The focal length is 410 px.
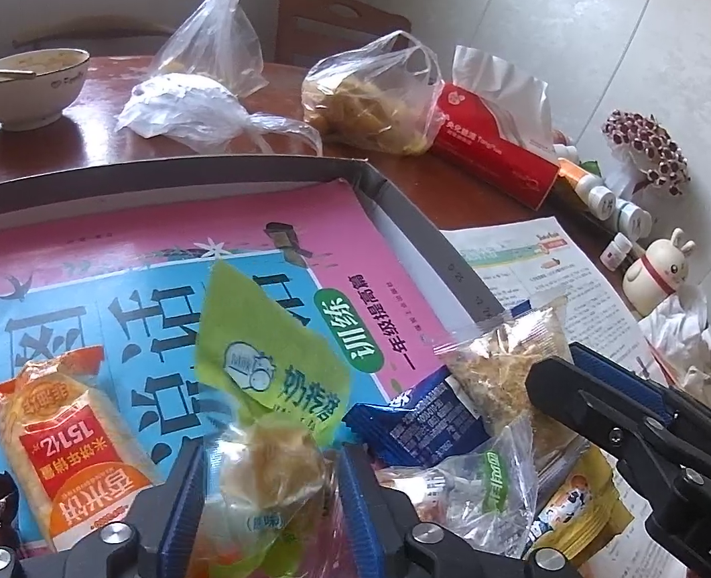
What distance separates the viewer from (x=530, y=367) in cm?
14.7

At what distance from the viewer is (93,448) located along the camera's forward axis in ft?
0.31

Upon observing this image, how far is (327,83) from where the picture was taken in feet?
1.26

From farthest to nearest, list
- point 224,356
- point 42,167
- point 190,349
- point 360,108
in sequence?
point 360,108 → point 42,167 → point 190,349 → point 224,356

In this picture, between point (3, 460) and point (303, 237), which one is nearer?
point (3, 460)

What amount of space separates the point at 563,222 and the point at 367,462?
49.9 centimetres

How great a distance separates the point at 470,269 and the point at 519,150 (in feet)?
0.99

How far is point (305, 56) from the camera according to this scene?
3.315ft

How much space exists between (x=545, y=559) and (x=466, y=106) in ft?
1.56

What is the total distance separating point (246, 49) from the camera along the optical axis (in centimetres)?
36.1

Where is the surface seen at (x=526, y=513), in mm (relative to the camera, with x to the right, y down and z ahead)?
(54, 63, 103)

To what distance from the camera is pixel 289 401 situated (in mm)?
118

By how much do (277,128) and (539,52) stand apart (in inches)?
34.45

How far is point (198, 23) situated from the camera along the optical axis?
0.34 meters

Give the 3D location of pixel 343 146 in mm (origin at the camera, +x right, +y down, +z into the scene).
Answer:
(-8, -142, 397)

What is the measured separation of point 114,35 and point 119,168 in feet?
3.43

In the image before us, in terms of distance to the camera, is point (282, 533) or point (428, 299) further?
point (428, 299)

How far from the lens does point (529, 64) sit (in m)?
0.84

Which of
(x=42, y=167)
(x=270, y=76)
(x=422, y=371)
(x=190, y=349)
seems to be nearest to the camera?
(x=190, y=349)

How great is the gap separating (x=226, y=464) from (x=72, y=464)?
0.05 metres

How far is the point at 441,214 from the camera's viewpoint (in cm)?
36.1

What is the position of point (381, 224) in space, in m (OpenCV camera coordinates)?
(0.017, -0.041, 0.265)

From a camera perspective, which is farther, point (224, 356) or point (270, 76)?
point (270, 76)
